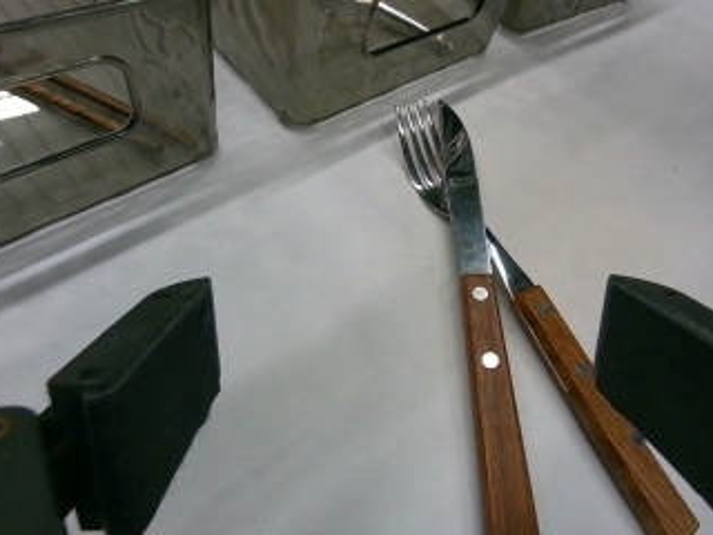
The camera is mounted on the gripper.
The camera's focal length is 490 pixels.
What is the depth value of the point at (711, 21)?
~389mm
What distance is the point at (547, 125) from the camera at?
~272mm
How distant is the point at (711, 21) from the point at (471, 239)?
~362mm
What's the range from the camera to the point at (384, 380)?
~176mm
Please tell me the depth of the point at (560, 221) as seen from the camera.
~234mm
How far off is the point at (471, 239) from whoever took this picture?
~205mm
